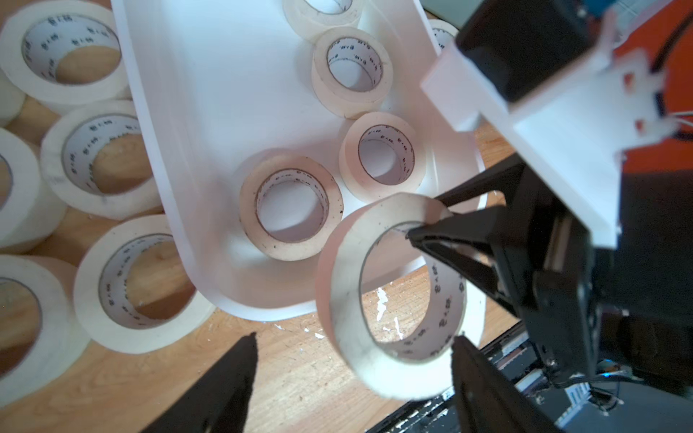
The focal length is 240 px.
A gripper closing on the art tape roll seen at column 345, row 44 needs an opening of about 11.4 cm.
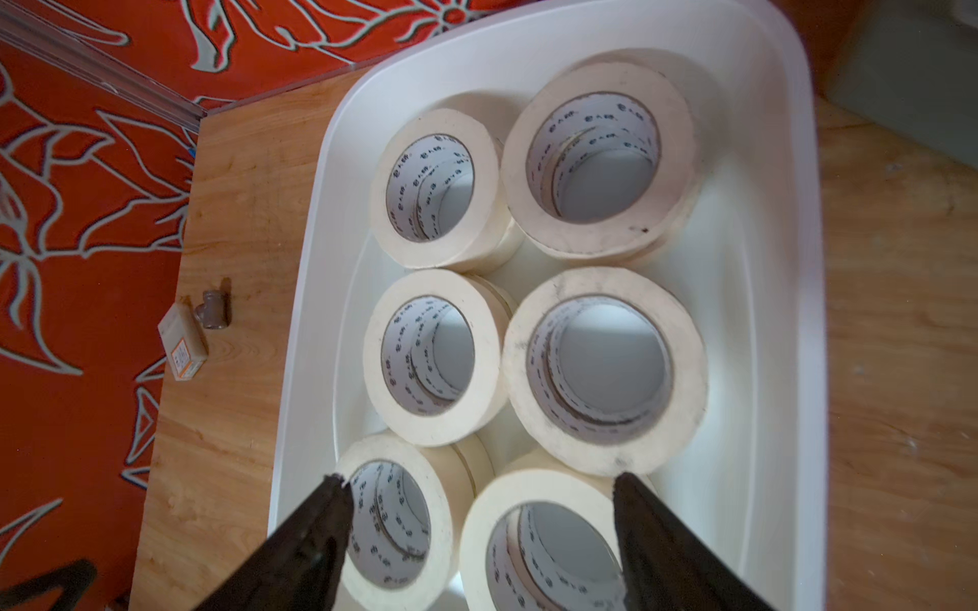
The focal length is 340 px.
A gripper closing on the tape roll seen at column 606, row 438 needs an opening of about 11.1 cm.
